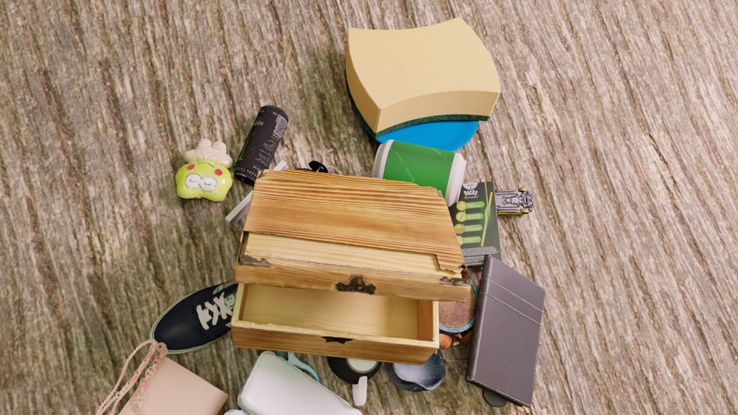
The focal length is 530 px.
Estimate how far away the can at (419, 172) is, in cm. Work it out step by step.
Opposite edges: (374, 159), (462, 181)
Real size ≈ 14.7 cm
Size in the image = sqrt((462 - 374)^2 + (181 - 159)^2) = 91 px
Depth = focal length * real size / size in the image = 530 * 14.7 / 91 = 85.6 cm
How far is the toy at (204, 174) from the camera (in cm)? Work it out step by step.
Opposite edges: (204, 138), (204, 199)
Real size ≈ 10.0 cm
Size in the image = 199 - 138 = 61 px
Depth = focal length * real size / size in the image = 530 * 10.0 / 61 = 86.9 cm
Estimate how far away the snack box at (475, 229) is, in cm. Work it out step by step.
Opposite edges: (469, 183), (479, 266)
Real size ≈ 14.8 cm
Size in the image = sqrt((479 - 469)^2 + (266 - 183)^2) = 84 px
Depth = focal length * real size / size in the image = 530 * 14.8 / 84 = 93.4 cm
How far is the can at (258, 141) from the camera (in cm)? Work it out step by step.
Opposite edges: (278, 107), (244, 183)
Real size ≈ 14.2 cm
Size in the image = sqrt((278 - 244)^2 + (183 - 107)^2) = 83 px
Depth = focal length * real size / size in the image = 530 * 14.2 / 83 = 90.7 cm
